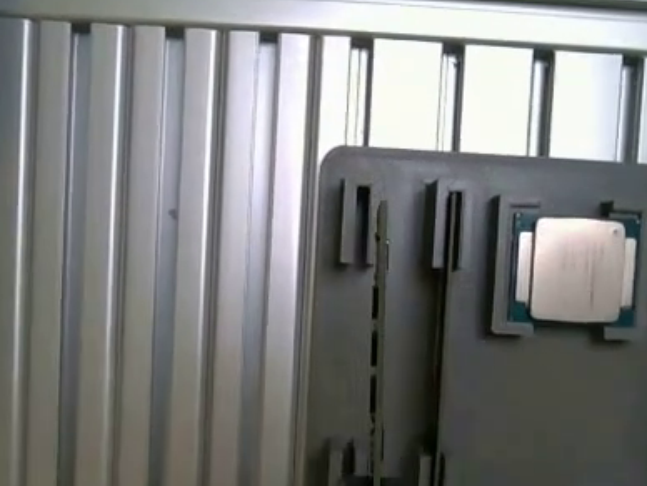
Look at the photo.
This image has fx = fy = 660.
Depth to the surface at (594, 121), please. Roughly 0.293 metres from the viewpoint.
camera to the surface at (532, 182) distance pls I'd say 0.283 metres.
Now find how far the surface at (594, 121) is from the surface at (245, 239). Just about 0.161 metres.
